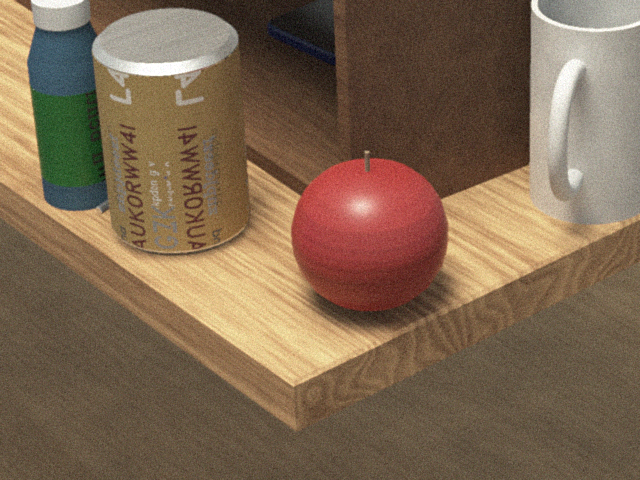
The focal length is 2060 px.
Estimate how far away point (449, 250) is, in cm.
106.2
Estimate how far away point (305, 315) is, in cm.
101.5
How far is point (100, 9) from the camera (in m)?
1.317
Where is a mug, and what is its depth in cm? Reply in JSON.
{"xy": [585, 109], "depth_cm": 104.5}
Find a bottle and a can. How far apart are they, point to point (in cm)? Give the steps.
Bottle: at (66, 105), depth ≈ 108.1 cm
Can: at (172, 130), depth ≈ 102.8 cm
Difference across the image ≈ 6.1 cm
Depth difference = 108.1 - 102.8 = 5.3 cm
Straight-line distance = √(difference across the image² + depth difference²) = √(6.1² + 5.3²) = 8.1 cm
